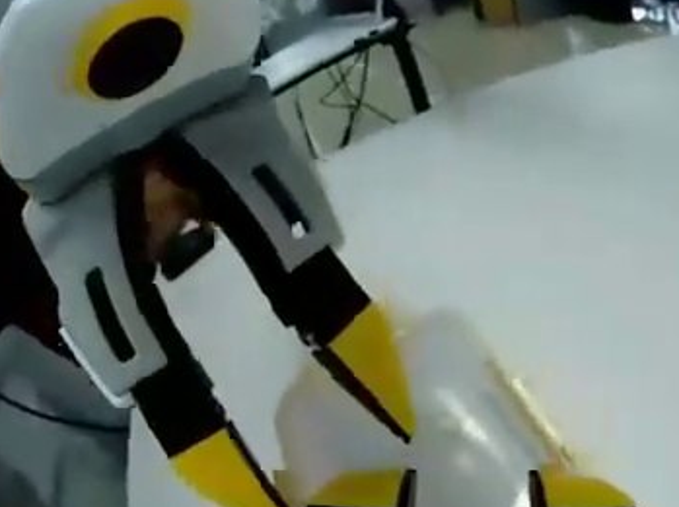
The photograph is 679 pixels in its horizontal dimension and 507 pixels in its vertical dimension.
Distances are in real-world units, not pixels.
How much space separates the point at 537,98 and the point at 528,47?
11.459 feet

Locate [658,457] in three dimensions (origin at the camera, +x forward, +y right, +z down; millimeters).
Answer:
(140, 152, 103)

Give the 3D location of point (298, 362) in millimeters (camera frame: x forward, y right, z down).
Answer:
(314, -34, 83)

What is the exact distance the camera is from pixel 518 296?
0.865 feet

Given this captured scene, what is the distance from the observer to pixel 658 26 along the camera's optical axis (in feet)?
9.416

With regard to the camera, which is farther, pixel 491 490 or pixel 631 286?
pixel 631 286

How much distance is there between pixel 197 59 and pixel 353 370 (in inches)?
3.79

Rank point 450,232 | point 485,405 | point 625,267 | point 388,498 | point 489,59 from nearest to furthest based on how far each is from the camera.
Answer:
1. point 388,498
2. point 485,405
3. point 625,267
4. point 450,232
5. point 489,59

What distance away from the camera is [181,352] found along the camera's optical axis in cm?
10.8

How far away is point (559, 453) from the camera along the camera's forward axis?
0.172 m

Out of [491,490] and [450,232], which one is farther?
[450,232]

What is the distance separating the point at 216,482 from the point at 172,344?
4.0cm

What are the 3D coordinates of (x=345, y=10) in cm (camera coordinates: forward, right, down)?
(67.0, -2.1, -44.4)

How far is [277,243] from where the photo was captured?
0.123 metres

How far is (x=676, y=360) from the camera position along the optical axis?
17.1 centimetres

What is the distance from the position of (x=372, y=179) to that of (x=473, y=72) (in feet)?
10.203

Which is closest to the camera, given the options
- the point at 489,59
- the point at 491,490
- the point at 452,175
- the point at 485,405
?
the point at 491,490

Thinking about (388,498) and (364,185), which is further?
(364,185)

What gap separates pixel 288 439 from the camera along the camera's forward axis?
26.2 cm

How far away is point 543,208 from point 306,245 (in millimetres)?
269

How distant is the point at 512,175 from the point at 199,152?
0.336 meters

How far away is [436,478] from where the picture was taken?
7.70 inches

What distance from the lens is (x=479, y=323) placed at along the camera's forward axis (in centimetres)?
26.2
